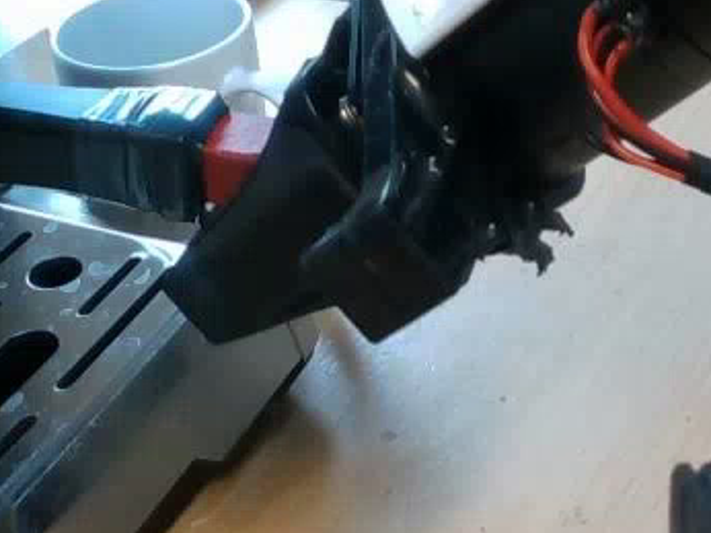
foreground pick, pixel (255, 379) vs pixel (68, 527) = pixel (68, 527)
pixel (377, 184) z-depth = 23.1 cm
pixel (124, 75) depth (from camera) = 46.0 cm
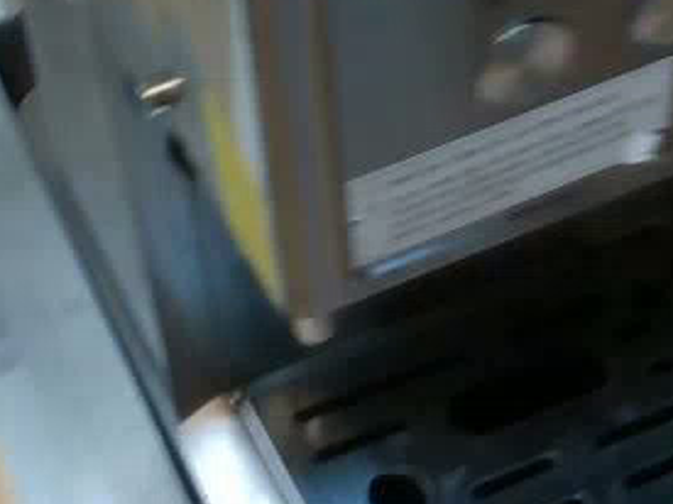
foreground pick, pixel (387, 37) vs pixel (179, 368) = pixel (387, 37)
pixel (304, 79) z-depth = 24.8 cm
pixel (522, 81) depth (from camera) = 26.8 cm
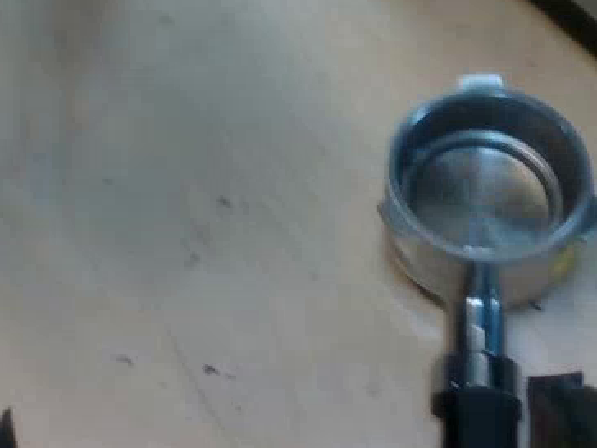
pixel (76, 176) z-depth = 33.6 cm
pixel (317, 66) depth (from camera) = 35.5 cm
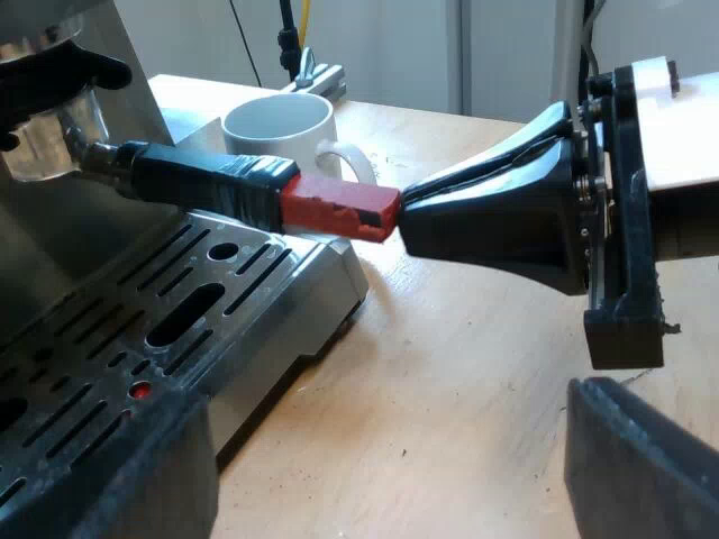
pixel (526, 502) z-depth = 32.7 cm
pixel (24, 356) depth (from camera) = 36.0 cm
